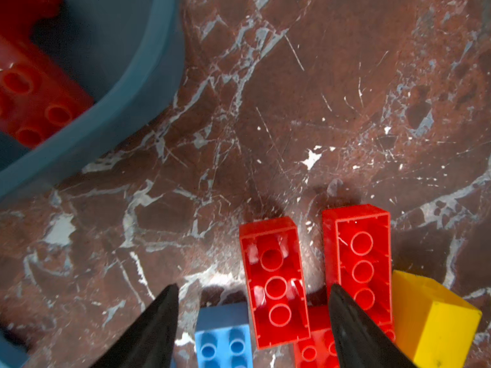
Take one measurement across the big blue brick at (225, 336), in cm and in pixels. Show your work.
Real size ≈ 3.1 cm
Edges: (195, 339), (249, 335)
Size in pixels = √((249 - 195)² + (339 - 335)²) = 54 px
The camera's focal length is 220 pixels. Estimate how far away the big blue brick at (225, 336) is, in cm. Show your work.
Distance = focal length · real size / size in pixels = 220 · 3.1 / 54 = 12.6 cm
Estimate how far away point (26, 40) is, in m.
0.095
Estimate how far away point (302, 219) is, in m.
0.140
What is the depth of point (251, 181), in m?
0.134
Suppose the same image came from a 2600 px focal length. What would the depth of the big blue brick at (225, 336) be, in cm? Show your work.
Distance = focal length · real size / size in pixels = 2600 · 3.1 / 54 = 149.3 cm
